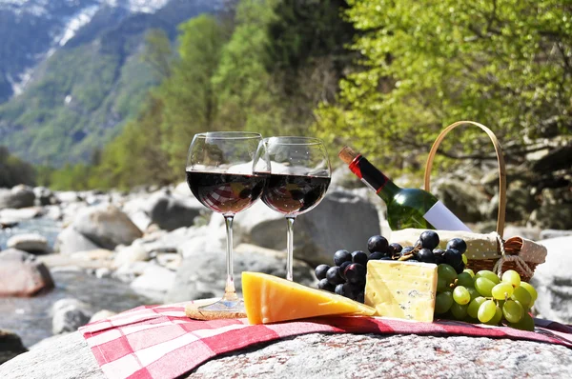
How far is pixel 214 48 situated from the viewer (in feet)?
109

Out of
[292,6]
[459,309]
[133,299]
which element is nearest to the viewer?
[459,309]

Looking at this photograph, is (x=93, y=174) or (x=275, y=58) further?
(x=93, y=174)

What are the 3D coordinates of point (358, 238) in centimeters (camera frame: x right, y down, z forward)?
(93, 63, 758)

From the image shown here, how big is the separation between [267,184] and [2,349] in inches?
181

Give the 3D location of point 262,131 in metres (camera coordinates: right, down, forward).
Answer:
(-0.88, -2.17, 22.42)

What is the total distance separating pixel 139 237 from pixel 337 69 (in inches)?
391

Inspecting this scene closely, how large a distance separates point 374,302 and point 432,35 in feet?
20.9

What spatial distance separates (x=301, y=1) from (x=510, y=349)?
22.8 meters

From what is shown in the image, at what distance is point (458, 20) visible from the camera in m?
7.03

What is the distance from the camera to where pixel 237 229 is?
756 centimetres

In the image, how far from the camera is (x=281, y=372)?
4.33 ft

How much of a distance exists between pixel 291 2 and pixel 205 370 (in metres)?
22.7

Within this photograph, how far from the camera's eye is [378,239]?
5.90 feet

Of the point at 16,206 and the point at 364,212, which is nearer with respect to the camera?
the point at 364,212

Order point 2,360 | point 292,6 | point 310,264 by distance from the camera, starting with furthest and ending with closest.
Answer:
point 292,6
point 310,264
point 2,360

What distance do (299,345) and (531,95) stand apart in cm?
695

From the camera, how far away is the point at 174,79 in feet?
111

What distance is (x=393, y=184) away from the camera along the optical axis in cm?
238

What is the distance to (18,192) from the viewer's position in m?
32.8

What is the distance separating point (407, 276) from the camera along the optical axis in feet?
5.24

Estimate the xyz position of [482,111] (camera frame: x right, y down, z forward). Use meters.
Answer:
(2.45, -0.97, 7.39)

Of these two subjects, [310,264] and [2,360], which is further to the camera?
[310,264]
